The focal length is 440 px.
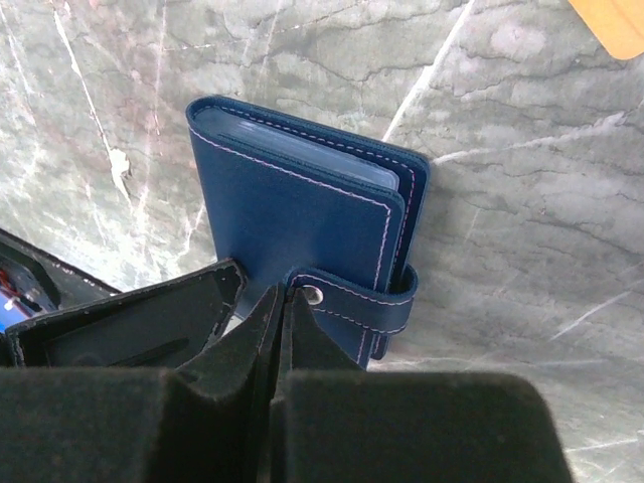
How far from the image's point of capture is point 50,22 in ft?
0.507

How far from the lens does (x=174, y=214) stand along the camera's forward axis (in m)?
0.201

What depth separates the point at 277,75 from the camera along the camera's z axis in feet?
0.409

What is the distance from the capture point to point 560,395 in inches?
6.16

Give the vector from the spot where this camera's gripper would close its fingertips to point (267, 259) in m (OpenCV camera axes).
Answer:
(-0.008, -0.012, 0.011)

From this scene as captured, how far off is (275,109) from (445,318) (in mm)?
93

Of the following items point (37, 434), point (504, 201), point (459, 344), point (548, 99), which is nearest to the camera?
point (37, 434)

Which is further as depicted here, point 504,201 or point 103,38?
point 103,38

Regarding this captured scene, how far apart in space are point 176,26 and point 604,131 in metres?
0.118

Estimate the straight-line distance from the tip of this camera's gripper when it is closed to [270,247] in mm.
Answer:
18

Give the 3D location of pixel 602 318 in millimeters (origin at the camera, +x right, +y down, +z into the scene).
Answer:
(79, 22, 127)

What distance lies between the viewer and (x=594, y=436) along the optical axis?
16.2 cm

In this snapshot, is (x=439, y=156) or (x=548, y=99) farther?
(x=439, y=156)

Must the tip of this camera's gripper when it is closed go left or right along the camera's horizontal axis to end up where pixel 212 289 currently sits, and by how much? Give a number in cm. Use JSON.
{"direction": "left", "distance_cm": 3.0}

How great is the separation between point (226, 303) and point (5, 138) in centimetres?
17.4

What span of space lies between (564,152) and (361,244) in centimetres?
5.5

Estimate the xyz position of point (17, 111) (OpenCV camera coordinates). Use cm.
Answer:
(-15.1, -6.5, 20.8)

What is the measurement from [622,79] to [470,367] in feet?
0.379

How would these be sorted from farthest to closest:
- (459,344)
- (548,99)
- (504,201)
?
1. (459,344)
2. (504,201)
3. (548,99)

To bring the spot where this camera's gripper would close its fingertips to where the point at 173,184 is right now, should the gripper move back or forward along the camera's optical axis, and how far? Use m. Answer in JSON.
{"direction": "forward", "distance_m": 0.036}

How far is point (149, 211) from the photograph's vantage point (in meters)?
0.210

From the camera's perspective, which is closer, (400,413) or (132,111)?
(400,413)

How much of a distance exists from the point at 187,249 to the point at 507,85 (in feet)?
0.542

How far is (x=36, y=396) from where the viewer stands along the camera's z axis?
31mm

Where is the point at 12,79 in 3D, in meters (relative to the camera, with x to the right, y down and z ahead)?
(-0.142, -0.074, 0.192)

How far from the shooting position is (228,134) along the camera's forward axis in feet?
0.439

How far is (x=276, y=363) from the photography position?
0.276 ft
